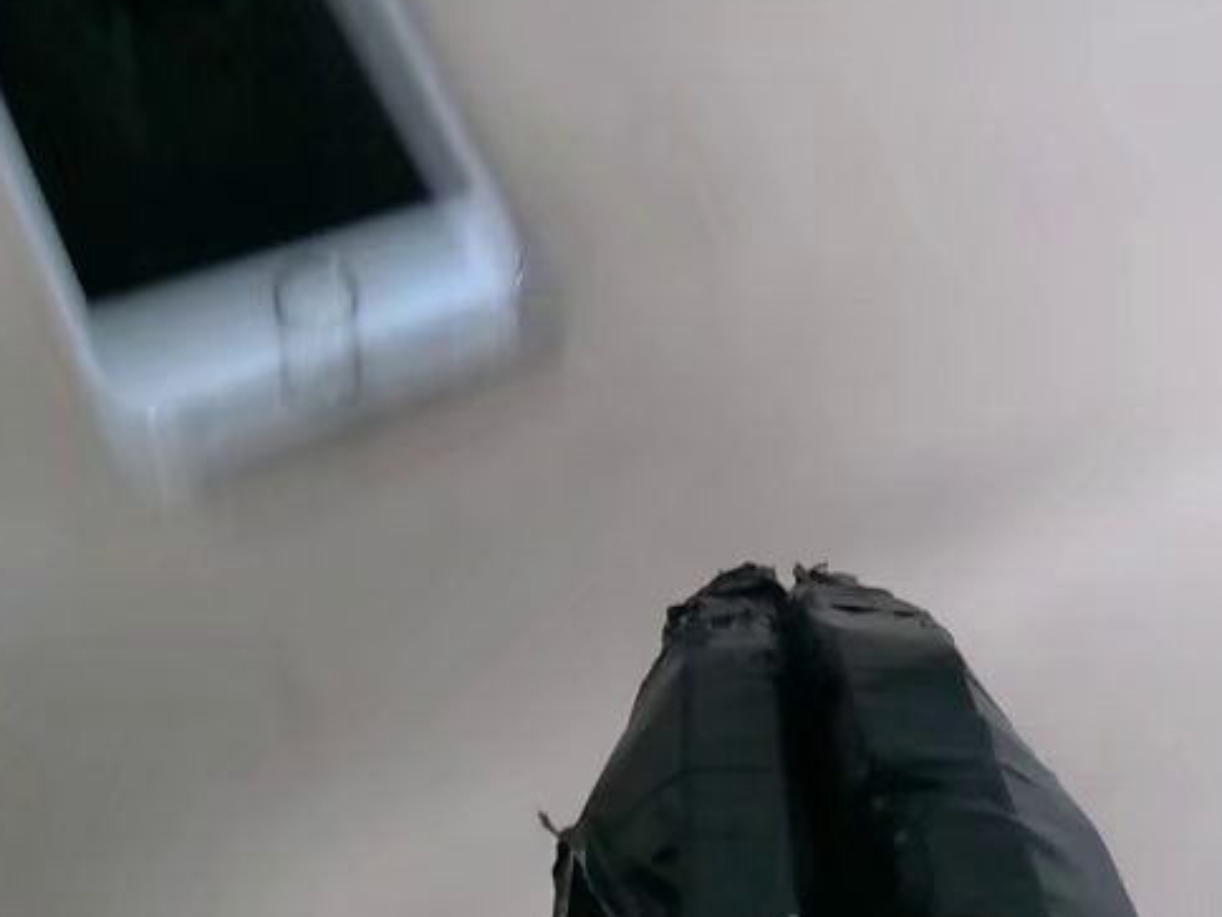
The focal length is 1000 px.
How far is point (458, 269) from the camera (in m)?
0.142
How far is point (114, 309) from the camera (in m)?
0.127
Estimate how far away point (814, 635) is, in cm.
7.8
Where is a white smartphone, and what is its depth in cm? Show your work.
Location: (263, 210)
Edges: (22, 220), (422, 51)
Span in pixels = sqrt((422 - 22)^2 + (220 - 51)^2) = 434 px
Actual span: about 6.0 cm
Distance from the camera = focal length * actual span / span in pixels = 1000 * 6.0 / 434 = 13.8 cm
